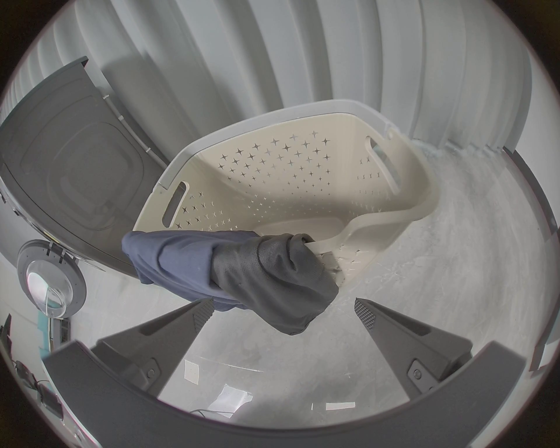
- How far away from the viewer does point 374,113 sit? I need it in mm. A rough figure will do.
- 162 mm
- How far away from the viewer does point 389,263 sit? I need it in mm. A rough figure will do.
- 365 mm
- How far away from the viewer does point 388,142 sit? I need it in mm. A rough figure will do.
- 150 mm
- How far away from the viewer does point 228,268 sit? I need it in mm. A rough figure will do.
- 139 mm
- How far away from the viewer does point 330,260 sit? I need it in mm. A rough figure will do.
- 139 mm
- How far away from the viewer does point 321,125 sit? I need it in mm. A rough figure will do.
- 248 mm
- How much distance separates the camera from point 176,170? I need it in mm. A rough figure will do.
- 270 mm
